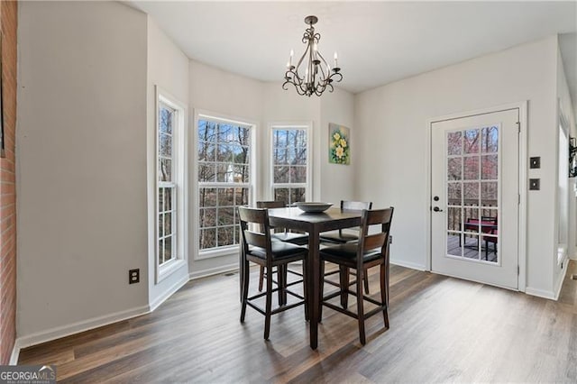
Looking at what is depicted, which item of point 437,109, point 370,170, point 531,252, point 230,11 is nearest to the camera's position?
point 230,11

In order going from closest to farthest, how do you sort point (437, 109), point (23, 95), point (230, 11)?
point (23, 95), point (230, 11), point (437, 109)

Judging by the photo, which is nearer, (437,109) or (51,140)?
(51,140)

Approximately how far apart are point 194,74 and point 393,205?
3192mm

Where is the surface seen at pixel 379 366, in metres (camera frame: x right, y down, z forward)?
(0.56, 1.08, 1.73)

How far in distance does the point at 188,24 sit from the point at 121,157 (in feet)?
4.57

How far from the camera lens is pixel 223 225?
12.1ft

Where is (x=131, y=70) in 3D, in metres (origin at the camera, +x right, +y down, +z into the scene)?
(-1.33, -1.03, 2.36)

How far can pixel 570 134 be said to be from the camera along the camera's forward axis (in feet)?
13.9

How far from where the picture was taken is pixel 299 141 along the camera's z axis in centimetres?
407

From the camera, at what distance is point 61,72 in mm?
2057

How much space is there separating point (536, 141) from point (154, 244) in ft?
12.9

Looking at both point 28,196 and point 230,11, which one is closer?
point 28,196

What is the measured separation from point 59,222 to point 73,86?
1019 mm

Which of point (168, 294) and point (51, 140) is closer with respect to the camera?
point (51, 140)

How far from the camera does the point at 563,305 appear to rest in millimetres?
2615

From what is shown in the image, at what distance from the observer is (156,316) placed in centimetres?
237

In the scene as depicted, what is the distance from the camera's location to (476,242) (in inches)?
129

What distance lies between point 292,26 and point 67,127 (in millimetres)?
2070

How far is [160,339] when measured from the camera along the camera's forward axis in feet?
6.64

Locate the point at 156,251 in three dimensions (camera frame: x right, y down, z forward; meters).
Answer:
(-1.23, 0.56, 2.60)

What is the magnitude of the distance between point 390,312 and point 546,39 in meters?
3.10

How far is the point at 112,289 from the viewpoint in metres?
2.29
